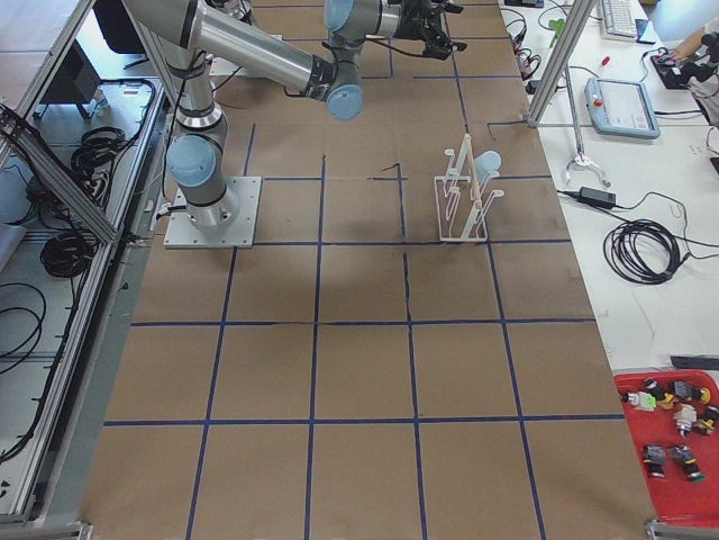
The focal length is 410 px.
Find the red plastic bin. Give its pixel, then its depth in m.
(677, 498), 0.921 m
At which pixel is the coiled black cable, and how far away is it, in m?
(642, 252), 1.235 m
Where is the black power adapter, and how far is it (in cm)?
(593, 195), 132.8 cm
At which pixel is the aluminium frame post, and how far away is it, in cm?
(575, 23), 110.2 cm
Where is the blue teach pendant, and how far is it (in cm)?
(615, 107), 152.0 cm
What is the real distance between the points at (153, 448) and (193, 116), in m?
0.794
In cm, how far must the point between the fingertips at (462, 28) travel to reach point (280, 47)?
44.8
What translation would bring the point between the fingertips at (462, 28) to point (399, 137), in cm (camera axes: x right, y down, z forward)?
-10.5, 12.6, 41.9
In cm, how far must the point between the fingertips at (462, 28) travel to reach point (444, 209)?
46.9
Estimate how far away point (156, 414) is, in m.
0.954
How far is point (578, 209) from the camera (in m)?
1.330
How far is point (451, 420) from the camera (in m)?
0.946
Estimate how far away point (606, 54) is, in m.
1.716
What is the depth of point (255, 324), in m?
1.062
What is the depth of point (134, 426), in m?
0.942
